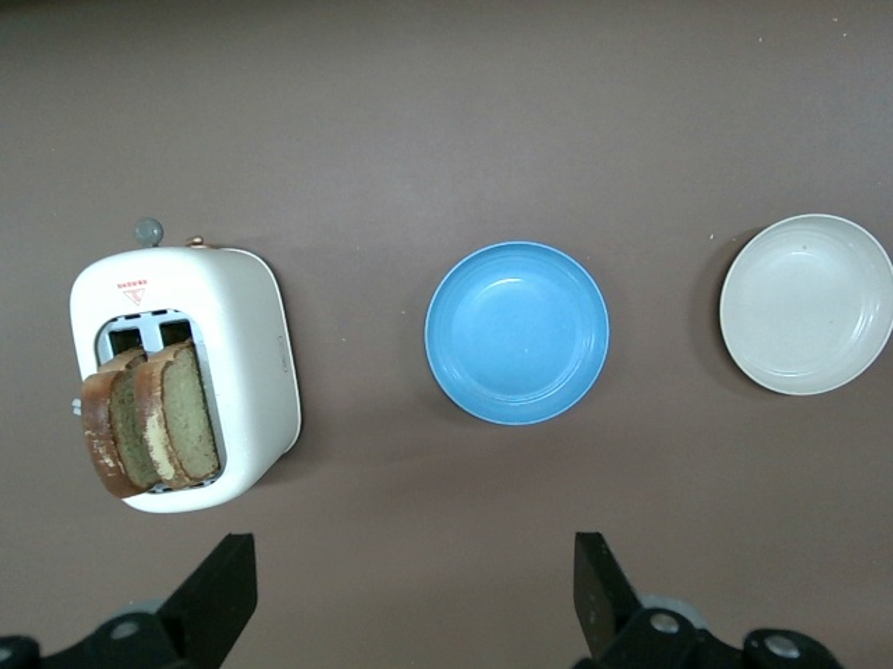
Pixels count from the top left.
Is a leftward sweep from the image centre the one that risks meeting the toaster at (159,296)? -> Yes.
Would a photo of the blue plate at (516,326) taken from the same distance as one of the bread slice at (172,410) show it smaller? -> No.
